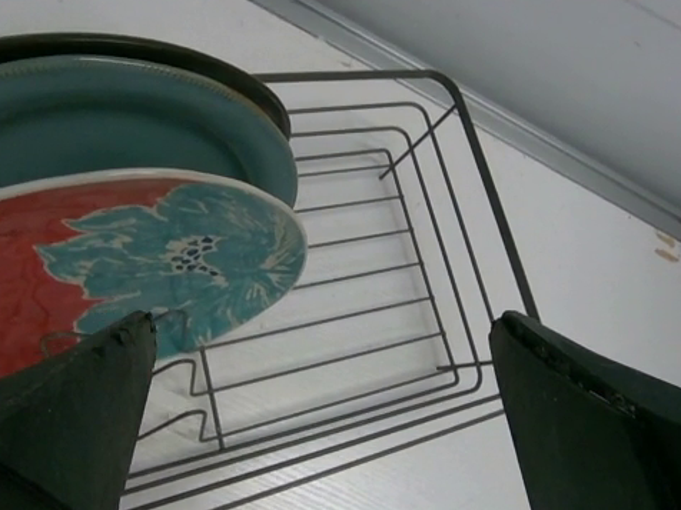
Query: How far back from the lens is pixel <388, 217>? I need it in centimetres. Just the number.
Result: 49.1
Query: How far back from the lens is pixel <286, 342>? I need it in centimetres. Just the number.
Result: 42.9
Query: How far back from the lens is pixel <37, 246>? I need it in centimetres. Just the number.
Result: 25.5
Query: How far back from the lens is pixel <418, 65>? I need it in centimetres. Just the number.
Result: 58.5
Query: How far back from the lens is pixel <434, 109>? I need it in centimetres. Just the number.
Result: 55.2
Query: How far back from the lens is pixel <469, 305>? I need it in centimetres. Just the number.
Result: 49.5
